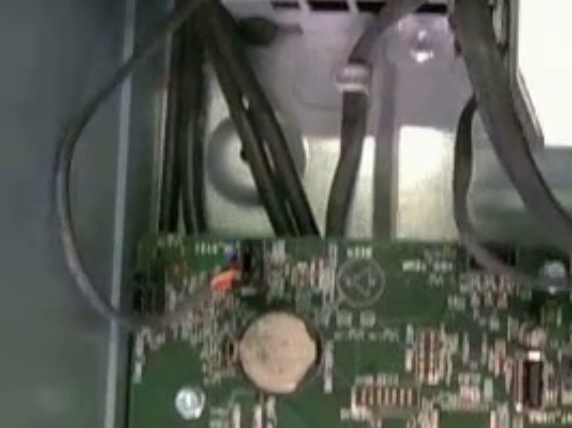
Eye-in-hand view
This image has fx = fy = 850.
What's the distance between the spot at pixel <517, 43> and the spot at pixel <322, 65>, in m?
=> Approximately 0.113 m.
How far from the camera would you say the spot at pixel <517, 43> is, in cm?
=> Approximately 14.2 cm.
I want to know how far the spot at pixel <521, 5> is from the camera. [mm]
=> Approximately 143 mm.
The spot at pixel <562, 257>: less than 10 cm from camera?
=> No.
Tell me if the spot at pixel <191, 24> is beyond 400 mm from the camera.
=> No.
